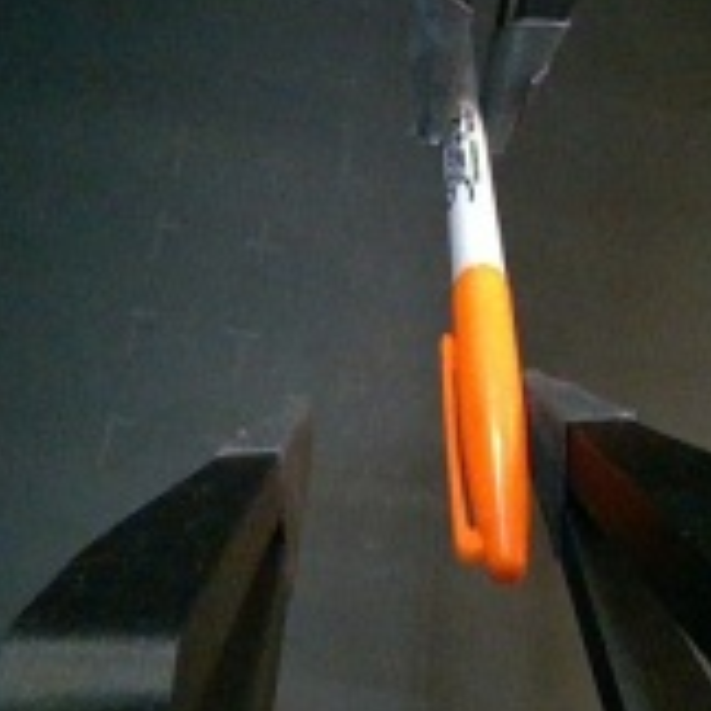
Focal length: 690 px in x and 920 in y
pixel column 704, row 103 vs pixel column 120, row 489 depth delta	9.6 centimeters
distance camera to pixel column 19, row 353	33.0 centimeters
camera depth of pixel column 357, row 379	32.9 centimeters
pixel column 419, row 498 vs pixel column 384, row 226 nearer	Pixel column 419, row 498
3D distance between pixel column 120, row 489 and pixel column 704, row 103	36.7 centimeters
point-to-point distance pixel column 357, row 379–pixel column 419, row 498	5.2 centimeters
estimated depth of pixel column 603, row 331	34.2 centimeters
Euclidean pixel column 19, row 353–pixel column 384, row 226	18.2 centimeters
